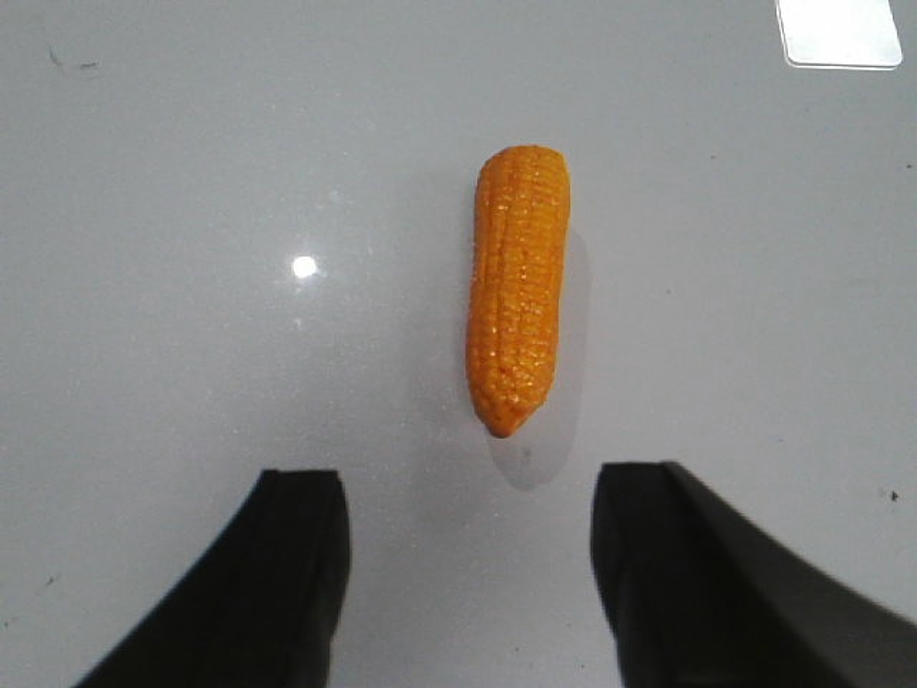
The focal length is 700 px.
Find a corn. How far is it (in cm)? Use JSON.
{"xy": [523, 182], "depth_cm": 31.1}
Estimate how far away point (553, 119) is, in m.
0.383
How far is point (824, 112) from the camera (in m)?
0.382
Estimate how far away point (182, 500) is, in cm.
29.7
